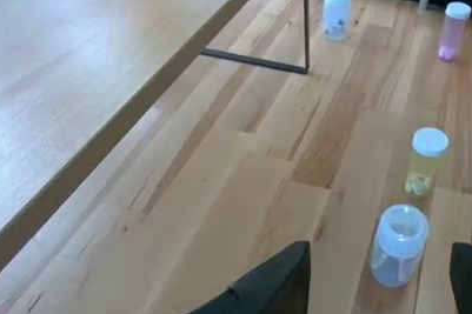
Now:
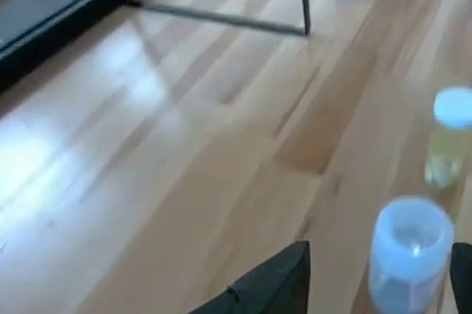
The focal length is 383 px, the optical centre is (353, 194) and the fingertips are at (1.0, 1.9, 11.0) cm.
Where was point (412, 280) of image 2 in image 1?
[401, 259]
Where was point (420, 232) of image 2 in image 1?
[407, 226]
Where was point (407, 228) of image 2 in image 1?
[398, 223]
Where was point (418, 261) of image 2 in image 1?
[405, 246]
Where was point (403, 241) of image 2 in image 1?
[396, 232]
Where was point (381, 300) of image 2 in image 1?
[380, 274]
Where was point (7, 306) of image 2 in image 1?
[104, 293]
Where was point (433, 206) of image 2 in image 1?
[415, 209]
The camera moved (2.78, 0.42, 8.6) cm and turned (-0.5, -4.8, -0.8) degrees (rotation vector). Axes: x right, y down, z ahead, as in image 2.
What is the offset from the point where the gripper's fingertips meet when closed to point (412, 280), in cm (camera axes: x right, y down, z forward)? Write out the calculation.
Match in image 1: (401, 259)
Lens distortion: small
Corrected for the turn = (401, 259) rotated by (0.5, 4.8, 0.8) degrees = (433, 257)
Disparity in y = 257 - 280 = -23 px
Pixels from centre = 257 - 194 = 63 px
Depth = (focal length × move down - pixels from centre × move ahead) / disparity = (383 × 0.42 - 63 × 8.6) / (-23) = (160.86 - 541.8) / (-23) = -380.94 / (-23) = 16.6 cm
Right of the camera = (x - centre x) × depth / focal length = (412 - 353) × 16.6 / 383 = 2.6 cm
Down from the camera = (y - centre y) × depth / focal length = (280 - 194) × 16.6 / 383 = 3.7 cm
From the fingertips = (right, down, depth) - fingertips = (2.6, 3.7, 16.6) - (1.0, 1.9, 11.0) = (1.6, 1.8, 5.6) cm
Would closing now pinch that exact spot? no
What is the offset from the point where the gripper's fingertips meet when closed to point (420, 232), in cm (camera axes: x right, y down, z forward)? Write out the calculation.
Match in image 1: (407, 226)
Lens distortion: small
Corrected for the turn = (407, 226) rotated by (0.5, 4.8, 0.8) degrees = (440, 224)
Disparity in x = 440 - 420 = 20 px
Pixels from centre = 440 - 353 = 87 px
Depth = (focal length × move right - pixels from centre × move ahead) / disparity = (383 × 2.78 - 87 × 8.6) / 20 = (1064.74 - 748.2) / 20 = 316.54 / 20 = 15.8 cm
Right of the camera = (x - centre x) × depth / focal length = (420 - 353) × 15.8 / 383 = 2.8 cm
Down from the camera = (y - centre y) × depth / focal length = (232 - 194) × 15.8 / 383 = 1.6 cm
From the fingertips = (right, down, depth) - fingertips = (2.8, 1.6, 15.8) - (1.0, 1.9, 11.0) = (1.8, -0.3, 4.8) cm
Would closing now pinch that exact spot? no
